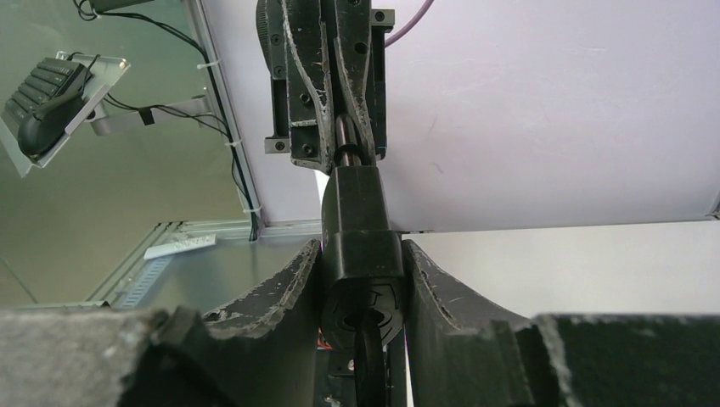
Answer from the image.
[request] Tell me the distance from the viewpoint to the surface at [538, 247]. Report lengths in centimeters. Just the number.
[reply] 69.7
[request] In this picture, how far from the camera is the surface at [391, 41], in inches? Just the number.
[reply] 24.4
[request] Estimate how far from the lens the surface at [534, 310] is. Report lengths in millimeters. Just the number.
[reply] 569
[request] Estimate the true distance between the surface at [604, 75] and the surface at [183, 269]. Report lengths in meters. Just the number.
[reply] 0.894
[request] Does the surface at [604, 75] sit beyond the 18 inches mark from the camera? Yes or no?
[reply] Yes.
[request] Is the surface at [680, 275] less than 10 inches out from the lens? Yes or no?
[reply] No.
